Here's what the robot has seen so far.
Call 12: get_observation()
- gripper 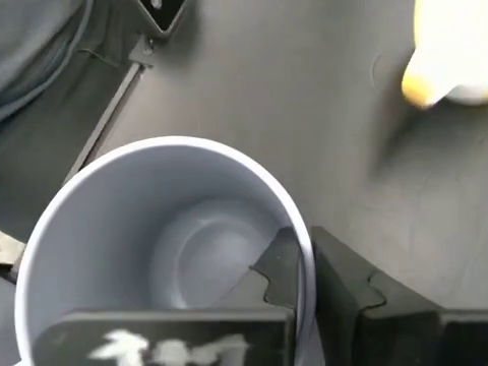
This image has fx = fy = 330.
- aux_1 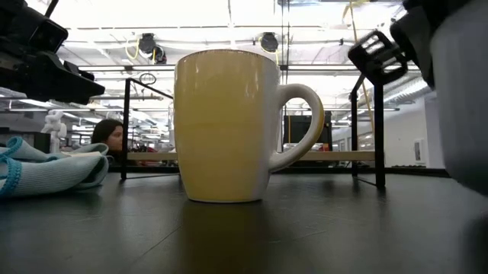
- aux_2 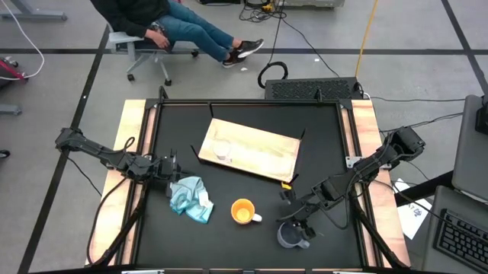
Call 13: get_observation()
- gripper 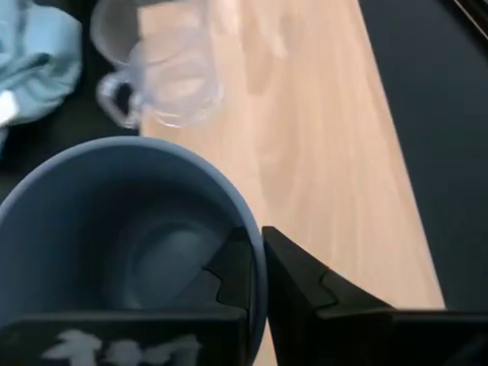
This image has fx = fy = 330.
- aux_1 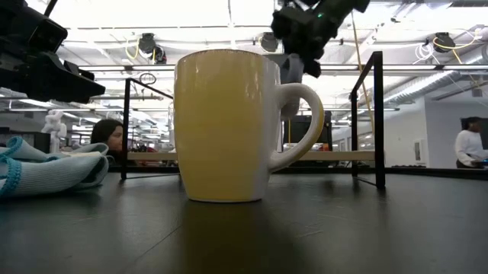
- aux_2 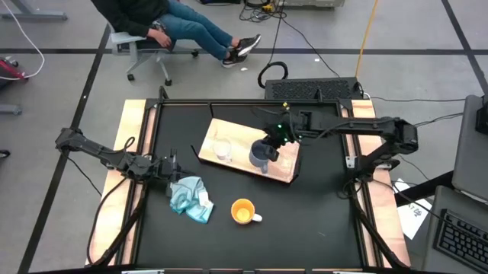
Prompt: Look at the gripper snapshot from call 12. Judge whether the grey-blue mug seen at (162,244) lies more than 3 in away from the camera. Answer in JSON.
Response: {"answer": true}

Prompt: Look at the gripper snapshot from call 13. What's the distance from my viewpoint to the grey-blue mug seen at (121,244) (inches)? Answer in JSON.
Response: {"answer_in": 5.9}

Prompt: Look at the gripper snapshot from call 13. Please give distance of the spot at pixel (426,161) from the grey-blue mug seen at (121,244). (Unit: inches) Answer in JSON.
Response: {"answer_in": 10.0}

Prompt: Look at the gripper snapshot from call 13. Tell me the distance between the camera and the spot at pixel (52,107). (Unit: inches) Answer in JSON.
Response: {"answer_in": 12.6}

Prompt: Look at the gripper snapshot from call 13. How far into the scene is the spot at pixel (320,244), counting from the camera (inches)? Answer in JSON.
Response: {"answer_in": 9.8}

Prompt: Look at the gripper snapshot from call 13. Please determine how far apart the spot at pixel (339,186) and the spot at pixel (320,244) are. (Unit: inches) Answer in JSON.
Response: {"answer_in": 1.9}

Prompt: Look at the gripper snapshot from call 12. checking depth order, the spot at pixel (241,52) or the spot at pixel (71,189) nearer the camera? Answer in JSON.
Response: {"answer": "spot at pixel (71,189)"}

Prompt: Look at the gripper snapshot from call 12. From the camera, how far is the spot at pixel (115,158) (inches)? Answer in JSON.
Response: {"answer_in": 4.2}

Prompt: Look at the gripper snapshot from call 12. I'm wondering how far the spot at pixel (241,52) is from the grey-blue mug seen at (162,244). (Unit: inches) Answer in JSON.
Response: {"answer_in": 5.4}

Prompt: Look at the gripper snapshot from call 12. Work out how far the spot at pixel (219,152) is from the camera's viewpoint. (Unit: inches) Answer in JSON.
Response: {"answer_in": 4.0}

